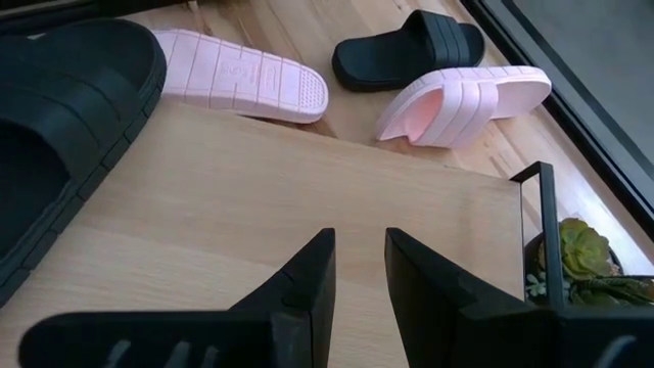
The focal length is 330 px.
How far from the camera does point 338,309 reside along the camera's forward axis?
21.9 centimetres

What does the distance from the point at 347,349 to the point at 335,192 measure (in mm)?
107

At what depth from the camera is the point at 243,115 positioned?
1.278 ft

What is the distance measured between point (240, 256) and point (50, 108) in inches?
5.41

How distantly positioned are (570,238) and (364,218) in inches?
9.82

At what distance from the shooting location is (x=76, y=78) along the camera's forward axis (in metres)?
0.197

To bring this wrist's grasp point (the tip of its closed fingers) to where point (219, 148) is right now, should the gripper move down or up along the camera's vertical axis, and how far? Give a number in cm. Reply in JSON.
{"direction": "up", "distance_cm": 4.6}

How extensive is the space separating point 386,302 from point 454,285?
17.0 cm

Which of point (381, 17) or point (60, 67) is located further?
point (381, 17)

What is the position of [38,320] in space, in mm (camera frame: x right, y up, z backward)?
(-175, -81, -194)

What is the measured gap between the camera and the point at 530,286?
344 mm

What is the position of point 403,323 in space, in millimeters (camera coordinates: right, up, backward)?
(18, -36, -86)

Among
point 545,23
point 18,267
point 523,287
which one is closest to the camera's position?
point 18,267

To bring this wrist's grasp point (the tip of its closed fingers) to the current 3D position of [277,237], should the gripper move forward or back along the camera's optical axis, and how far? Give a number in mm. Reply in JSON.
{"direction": "forward", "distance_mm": 121}

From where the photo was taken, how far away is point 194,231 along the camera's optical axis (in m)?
0.224

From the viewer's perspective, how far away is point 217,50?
39.1cm

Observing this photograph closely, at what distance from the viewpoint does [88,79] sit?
0.202m

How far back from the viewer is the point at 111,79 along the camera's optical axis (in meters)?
0.212

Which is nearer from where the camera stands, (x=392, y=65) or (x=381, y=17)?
(x=392, y=65)

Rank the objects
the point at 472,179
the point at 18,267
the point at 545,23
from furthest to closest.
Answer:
the point at 545,23
the point at 472,179
the point at 18,267

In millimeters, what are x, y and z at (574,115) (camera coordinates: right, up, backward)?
(359, 103, -486)

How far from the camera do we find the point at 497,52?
53.9 centimetres

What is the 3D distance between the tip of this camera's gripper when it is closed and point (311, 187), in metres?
0.142

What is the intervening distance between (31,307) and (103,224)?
2.32 inches

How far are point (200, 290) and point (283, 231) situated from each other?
0.065 metres

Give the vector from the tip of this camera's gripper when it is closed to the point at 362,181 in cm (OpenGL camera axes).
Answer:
(1.2, 2.1, -14.6)
